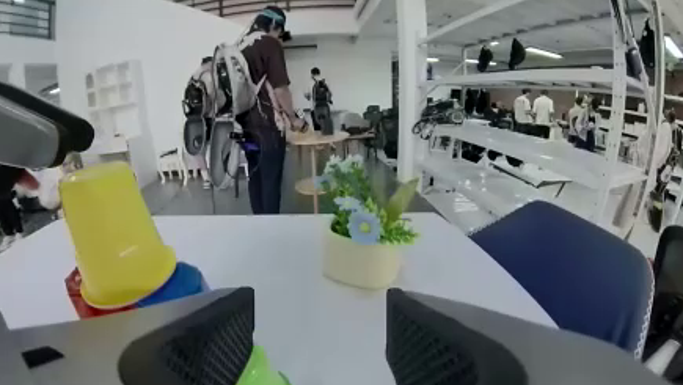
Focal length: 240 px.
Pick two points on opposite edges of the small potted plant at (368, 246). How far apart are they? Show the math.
True size ~ 16.0 cm
Opposite edges: (368, 178), (368, 288)
Size in pixels = 288 - 178 = 110 px
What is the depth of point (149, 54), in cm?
284.5
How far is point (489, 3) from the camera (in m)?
2.585
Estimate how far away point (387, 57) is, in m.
5.530
